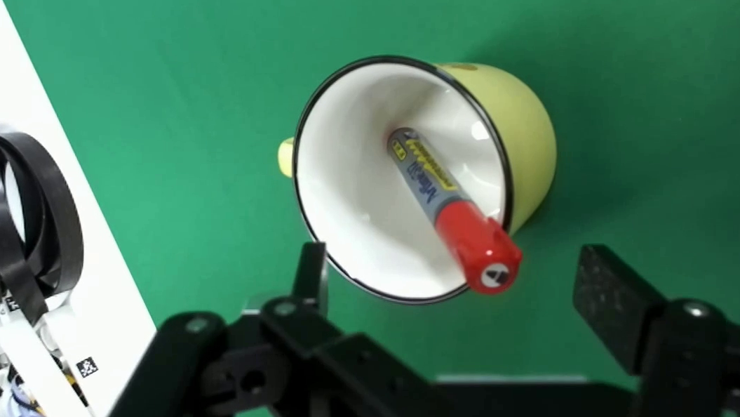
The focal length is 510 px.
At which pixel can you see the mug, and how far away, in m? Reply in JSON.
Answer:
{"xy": [532, 140], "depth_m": 0.206}

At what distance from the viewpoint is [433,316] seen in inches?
12.21

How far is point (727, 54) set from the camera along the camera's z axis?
20.2 cm

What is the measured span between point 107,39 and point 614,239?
40.1cm

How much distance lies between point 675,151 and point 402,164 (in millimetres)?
115

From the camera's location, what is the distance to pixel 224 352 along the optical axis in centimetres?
10.9

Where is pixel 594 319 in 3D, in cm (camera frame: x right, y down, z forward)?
(6.5, 3.2, 15.1)

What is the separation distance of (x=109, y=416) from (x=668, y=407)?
0.293ft

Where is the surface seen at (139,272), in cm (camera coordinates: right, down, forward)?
(-21.9, 6.1, 48.4)

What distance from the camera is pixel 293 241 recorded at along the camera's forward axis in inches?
14.17

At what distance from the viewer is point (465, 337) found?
0.301 metres

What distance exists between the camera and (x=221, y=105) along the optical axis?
0.364m

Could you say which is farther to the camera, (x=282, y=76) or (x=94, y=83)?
(x=94, y=83)

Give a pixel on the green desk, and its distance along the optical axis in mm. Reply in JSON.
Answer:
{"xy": [189, 124], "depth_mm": 388}

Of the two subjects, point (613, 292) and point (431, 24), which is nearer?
point (613, 292)

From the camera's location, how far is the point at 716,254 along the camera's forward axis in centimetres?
22.1

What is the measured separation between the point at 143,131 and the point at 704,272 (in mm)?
397

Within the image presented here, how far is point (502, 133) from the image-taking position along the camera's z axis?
0.568 ft

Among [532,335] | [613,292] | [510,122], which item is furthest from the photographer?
[532,335]
